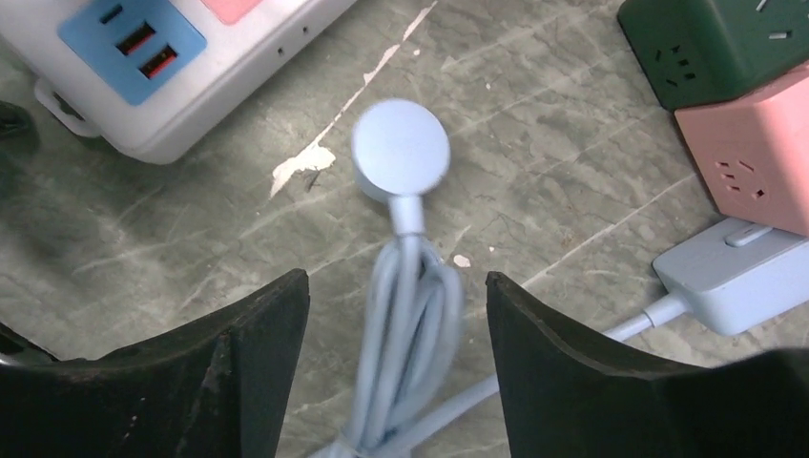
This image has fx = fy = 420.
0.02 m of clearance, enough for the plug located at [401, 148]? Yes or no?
no

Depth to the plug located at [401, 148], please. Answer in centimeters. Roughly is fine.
15 cm

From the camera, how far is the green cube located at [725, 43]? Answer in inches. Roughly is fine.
6 in

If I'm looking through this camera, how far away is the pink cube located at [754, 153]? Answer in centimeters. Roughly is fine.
16 cm

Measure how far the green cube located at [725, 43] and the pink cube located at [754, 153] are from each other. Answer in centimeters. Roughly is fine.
5 cm

